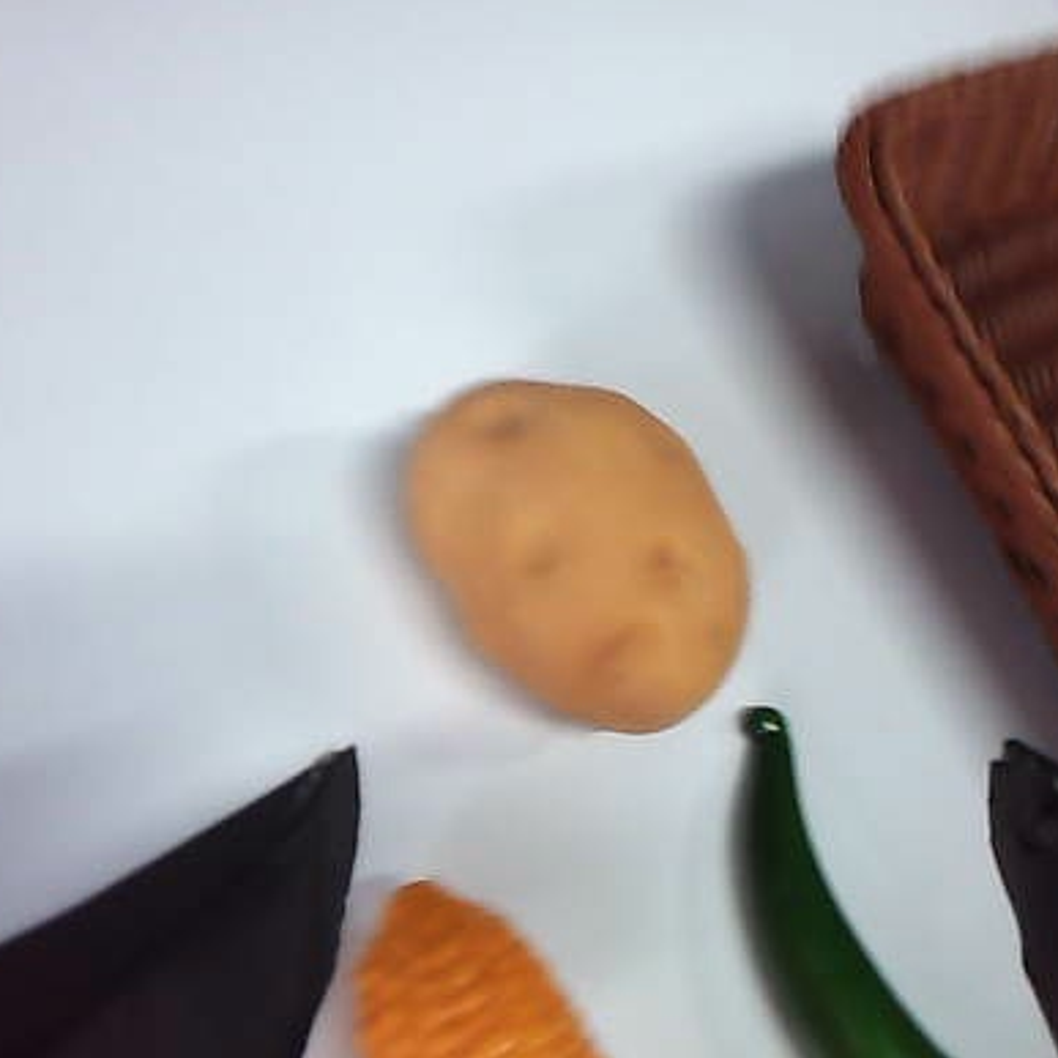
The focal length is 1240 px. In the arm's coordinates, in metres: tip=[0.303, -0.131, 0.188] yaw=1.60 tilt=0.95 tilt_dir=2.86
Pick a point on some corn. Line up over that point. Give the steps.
Corn: at (496, 1053)
Where the gripper would land: (427, 991)
Offset right in the image ~ 0.013 m
Offset up in the image ~ -0.010 m
Image right, in the arm's axes = (cos(yaw), sin(yaw)) = (cos(1.60), sin(1.60)) = (-0.029, 1.000)
Image up, in the arm's axes = (-sin(yaw), cos(yaw)) = (-1.000, -0.029)
Move = offset right * image right + offset up * image up = 0.013 * (-0.029, 1.000) + (-0.010) * (-1.000, -0.029) = (0.010, 0.013) m
Target = tip + move = (0.303, -0.131) + (0.010, 0.013) = (0.313, -0.118) m
Length of the move = sqrt(0.010**2 + 0.013**2) = 0.016 m
Lined up before moving (within 0.02 m)? 0.016 < 0.02, so yes
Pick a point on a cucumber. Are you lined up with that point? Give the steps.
Cucumber: at (851, 1001)
Where the gripper would land: (427, 991)
Offset right in the image ~ 0.102 m
Offset up in the image ~ 0.008 m
Image right, in the arm's axes = (cos(yaw), sin(yaw)) = (cos(1.60), sin(1.60)) = (-0.029, 1.000)
Image up, in the arm's axes = (-sin(yaw), cos(yaw)) = (-1.000, -0.029)
Move = offset right * image right + offset up * image up = 0.102 * (-0.029, 1.000) + 0.008 * (-1.000, -0.029) = (-0.011, 0.102) m
Target = tip + move = (0.303, -0.131) + (-0.011, 0.102) = (0.292, -0.029) m
Length of the move = sqrt((-0.011)**2 + 0.102**2) = 0.103 m
Lined up (within 0.02 m)? 0.103 >= 0.02, so no
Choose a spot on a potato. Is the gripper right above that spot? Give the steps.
Potato: at (578, 550)
Where the gripper would land: (427, 991)
Offset right in the image ~ 0.019 m
Offset up in the image ~ 0.085 m
Image right, in the arm's axes = (cos(yaw), sin(yaw)) = (cos(1.60), sin(1.60)) = (-0.029, 1.000)
Image up, in the arm's axes = (-sin(yaw), cos(yaw)) = (-1.000, -0.029)
Move = offset right * image right + offset up * image up = 0.019 * (-0.029, 1.000) + 0.085 * (-1.000, -0.029) = (-0.086, 0.017) m
Target = tip + move = (0.303, -0.131) + (-0.086, 0.017) = (0.217, -0.114) m
Length of the move = sqrt((-0.086)**2 + 0.017**2) = 0.088 m
Lined up (within 0.02 m)? 0.088 >= 0.02, so no
